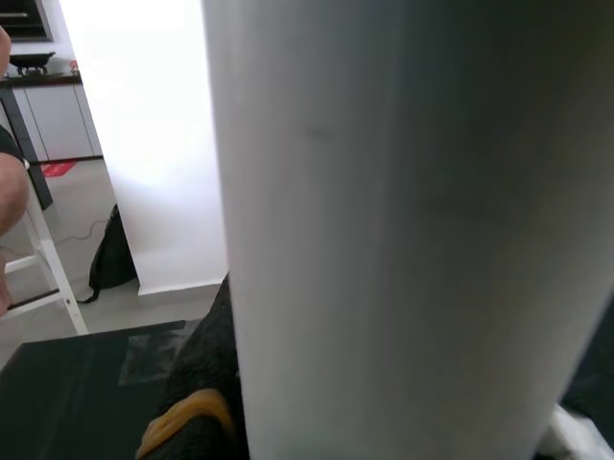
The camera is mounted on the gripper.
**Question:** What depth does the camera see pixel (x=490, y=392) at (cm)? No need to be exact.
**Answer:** 6 centimeters

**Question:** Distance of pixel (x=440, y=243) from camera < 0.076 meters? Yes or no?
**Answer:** Yes

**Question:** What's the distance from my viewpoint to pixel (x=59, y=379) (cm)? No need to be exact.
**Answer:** 31 centimeters

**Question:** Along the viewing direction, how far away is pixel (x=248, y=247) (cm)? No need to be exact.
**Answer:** 6 centimeters

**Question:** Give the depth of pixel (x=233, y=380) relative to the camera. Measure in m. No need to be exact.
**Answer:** 0.07 meters

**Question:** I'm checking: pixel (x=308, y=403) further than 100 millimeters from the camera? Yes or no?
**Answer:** No

